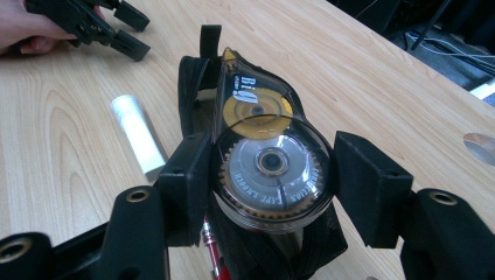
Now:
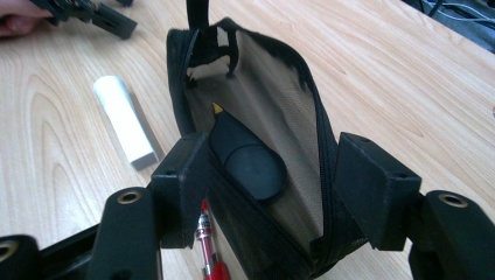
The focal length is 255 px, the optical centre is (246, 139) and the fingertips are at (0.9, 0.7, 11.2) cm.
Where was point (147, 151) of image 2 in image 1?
[159, 163]
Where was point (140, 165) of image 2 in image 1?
[152, 176]
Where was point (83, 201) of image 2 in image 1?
[99, 208]
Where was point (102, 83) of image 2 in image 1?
[119, 101]
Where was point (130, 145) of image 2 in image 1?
[143, 157]
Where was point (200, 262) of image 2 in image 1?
[207, 266]
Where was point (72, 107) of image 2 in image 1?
[89, 122]
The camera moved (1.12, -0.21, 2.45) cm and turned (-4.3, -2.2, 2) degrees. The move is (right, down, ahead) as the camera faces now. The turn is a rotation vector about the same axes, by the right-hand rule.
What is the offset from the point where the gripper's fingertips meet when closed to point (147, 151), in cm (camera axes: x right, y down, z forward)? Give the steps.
In image 1: (159, 163)
Lens distortion: small
Corrected for the turn = (159, 163) rotated by (4.3, 2.2, -2) degrees = (171, 146)
Parallax in x = 171 - 147 = 24 px
Pixels from centre = 171 - 246 = -75 px
Depth = (focal length * move right - pixels from centre * move ahead) / parallax = (255 * 1.12 - (-75) * 2.45) / 24 = (285.6 - (-183.75)) / 24 = 469.35 / 24 = 19.6 cm
Right of the camera = (x - centre x) * depth / focal length = (147 - 246) * 19.6 / 255 = -7.6 cm
Down from the camera = (y - centre y) * depth / focal length = (151 - 139) * 19.6 / 255 = 0.9 cm
Offset = (right, down, depth) - fingertips = (-7.6, 0.9, 19.6) - (0.9, 0.7, 11.2) = (-8.5, 0.2, 8.4) cm
Is that point where the fingertips would close? no
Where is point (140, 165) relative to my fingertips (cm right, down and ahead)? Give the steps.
In image 1: (152, 176)
Lens distortion: small
Corrected for the turn = (152, 176) rotated by (4.3, 2.2, -2) degrees = (165, 159)
Parallax in x = 165 - 140 = 25 px
Pixels from centre = 165 - 246 = -81 px
Depth = (focal length * move right - pixels from centre * move ahead) / parallax = (255 * 1.12 - (-81) * 2.45) / 25 = (285.6 - (-198.45)) / 25 = 484.05 / 25 = 19.4 cm
Right of the camera = (x - centre x) * depth / focal length = (140 - 246) * 19.4 / 255 = -8.1 cm
Down from the camera = (y - centre y) * depth / focal length = (165 - 139) * 19.4 / 255 = 2.0 cm
Offset = (right, down, depth) - fingertips = (-8.1, 2.0, 19.4) - (0.9, 0.7, 11.2) = (-9.0, 1.3, 8.2) cm
Is that point where the fingertips would close? no
